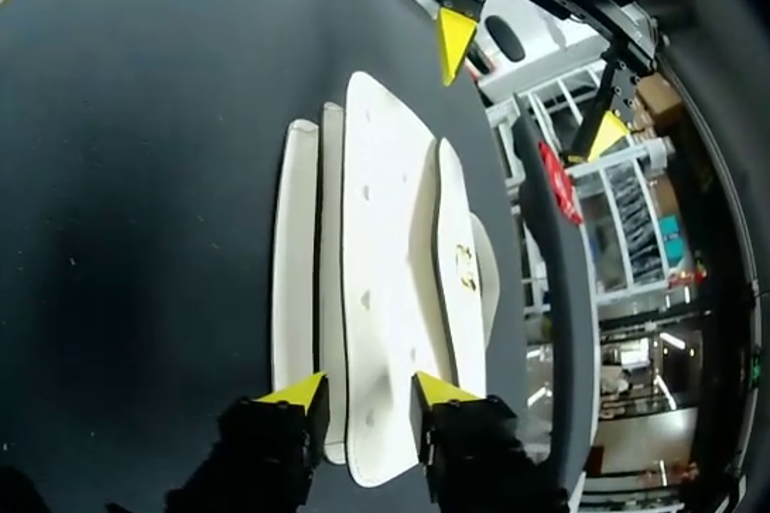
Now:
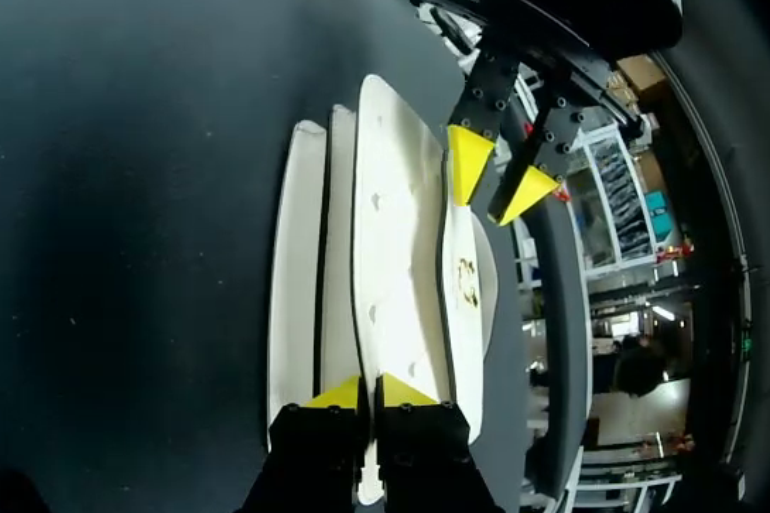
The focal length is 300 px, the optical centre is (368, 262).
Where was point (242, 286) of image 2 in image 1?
[236, 255]
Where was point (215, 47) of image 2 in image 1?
[233, 44]
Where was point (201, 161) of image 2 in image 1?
[210, 141]
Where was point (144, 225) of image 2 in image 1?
[152, 189]
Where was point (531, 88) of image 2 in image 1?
[549, 111]
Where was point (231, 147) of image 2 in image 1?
[239, 132]
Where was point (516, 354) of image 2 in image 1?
[517, 366]
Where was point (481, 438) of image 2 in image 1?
hidden
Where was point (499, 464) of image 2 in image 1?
hidden
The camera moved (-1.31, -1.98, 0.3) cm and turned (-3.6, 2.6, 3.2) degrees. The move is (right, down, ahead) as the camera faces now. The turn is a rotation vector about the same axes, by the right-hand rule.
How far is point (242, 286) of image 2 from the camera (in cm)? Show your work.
Match in image 1: (236, 255)
Lens distortion: too large to triangulate
Depth by eye ≈ 13.5 cm
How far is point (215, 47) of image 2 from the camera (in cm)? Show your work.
Match in image 1: (233, 44)
Lens distortion: too large to triangulate
Depth by eye ≈ 13.9 cm
